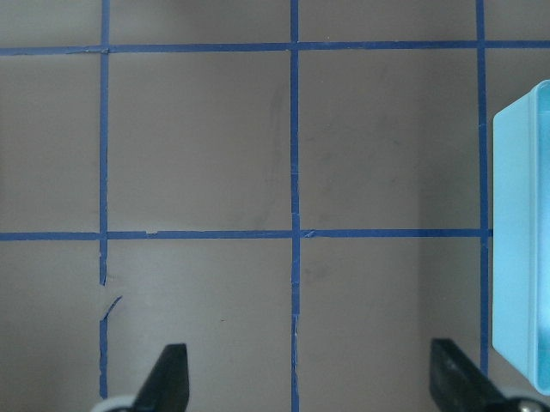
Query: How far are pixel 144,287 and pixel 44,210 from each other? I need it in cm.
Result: 16.4 centimeters
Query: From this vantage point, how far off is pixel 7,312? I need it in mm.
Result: 513 millimeters
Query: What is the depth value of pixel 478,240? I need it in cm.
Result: 50.6 centimeters
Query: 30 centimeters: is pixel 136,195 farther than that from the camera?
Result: Yes
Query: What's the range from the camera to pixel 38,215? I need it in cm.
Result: 51.2 centimeters
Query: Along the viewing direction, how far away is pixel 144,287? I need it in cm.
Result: 51.1 centimeters
